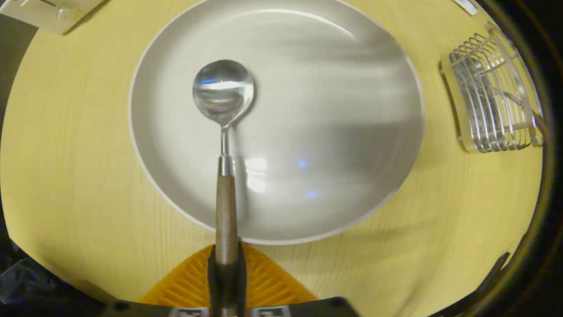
### What's the distance to the big white plate located at (367, 41) from the camera position?
a: 657mm
b: 311mm
c: 147mm
c: 147mm

### The orange ribbed mat located at (266, 285) closer than 50mm to the lens?
a: Yes
b: No
b: No

### Find the depth of the spoon located at (222, 110).
a: 147mm
b: 316mm
c: 680mm
d: 68mm
a: 147mm

### Depth estimate for the surface at (329, 248), please.
a: 22mm
b: 43mm
c: 82mm
d: 156mm
d: 156mm

### how far away is the surface at (129, 204) from the camera in this shot
a: 288mm
b: 157mm
b: 157mm

### What's the distance to the surface at (256, 92) from the camera position?
a: 48mm
b: 87mm
c: 157mm
c: 157mm

### The surface at (275, 208) is how far from the camera?
a: 16mm
b: 147mm
c: 69mm
d: 33mm
b: 147mm

